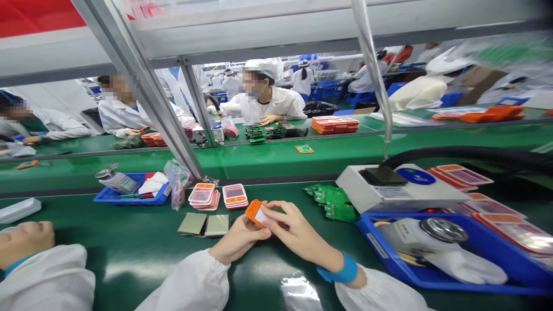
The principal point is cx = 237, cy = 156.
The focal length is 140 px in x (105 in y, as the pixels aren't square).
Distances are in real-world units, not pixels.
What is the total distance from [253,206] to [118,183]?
44.1 centimetres

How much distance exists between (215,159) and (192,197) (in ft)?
1.560

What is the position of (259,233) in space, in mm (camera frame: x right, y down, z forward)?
(39, 185, 249)

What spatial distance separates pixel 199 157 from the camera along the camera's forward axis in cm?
85.9

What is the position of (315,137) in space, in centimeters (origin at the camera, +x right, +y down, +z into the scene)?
(44.1, -13.8, 79.0)

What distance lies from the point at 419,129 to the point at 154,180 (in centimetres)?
128.4

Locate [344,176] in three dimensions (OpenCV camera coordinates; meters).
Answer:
(0.307, 0.080, 0.398)

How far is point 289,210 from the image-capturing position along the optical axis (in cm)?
28.0

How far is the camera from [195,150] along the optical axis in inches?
32.93

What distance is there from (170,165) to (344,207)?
1.594 ft

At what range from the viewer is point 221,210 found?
0.414 metres

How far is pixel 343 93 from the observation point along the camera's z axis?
13.329 feet

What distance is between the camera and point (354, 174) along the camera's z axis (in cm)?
35.5

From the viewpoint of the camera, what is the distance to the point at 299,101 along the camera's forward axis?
914 mm

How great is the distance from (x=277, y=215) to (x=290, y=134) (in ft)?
2.037

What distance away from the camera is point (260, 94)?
827 mm

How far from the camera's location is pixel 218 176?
37.93 inches

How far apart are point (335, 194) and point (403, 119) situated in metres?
0.973
